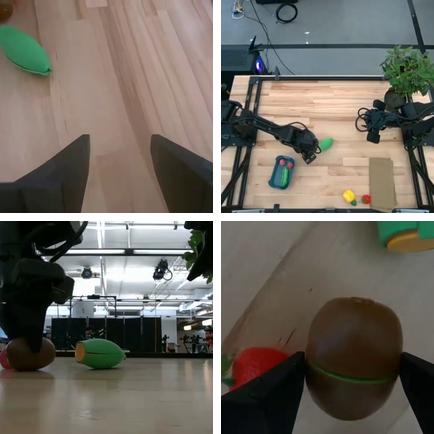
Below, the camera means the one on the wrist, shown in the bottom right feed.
How far away from the fingertips is the brown kiwi at pixel column 354, row 363, in mm? No need to be exact. Leave out the unit.
Answer: 22
